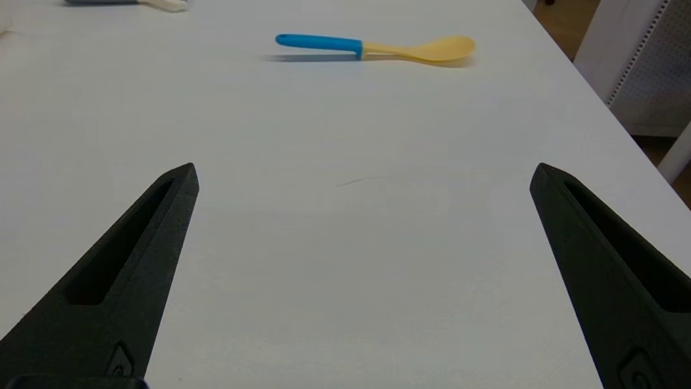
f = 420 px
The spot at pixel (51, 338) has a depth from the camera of 7.0 centimeters.
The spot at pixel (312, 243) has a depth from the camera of 27.9 centimeters.
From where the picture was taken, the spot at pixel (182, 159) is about 32.4 centimeters away.
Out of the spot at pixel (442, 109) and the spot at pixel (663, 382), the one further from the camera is the spot at pixel (442, 109).
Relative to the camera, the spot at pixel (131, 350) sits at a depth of 8.3 centimeters.
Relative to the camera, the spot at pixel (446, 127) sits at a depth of 37.0 centimeters.
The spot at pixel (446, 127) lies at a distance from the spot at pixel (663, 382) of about 30.5 centimeters.
